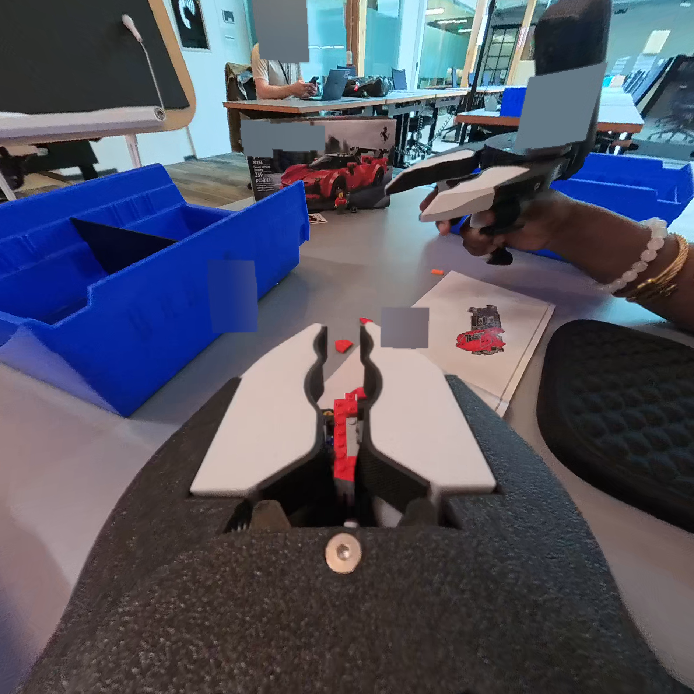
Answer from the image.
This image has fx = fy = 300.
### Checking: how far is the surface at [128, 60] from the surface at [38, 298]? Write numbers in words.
Twenty-nine centimetres

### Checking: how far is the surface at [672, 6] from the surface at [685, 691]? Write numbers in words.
Six hundred seventy centimetres

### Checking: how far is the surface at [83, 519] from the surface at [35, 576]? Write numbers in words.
Three centimetres

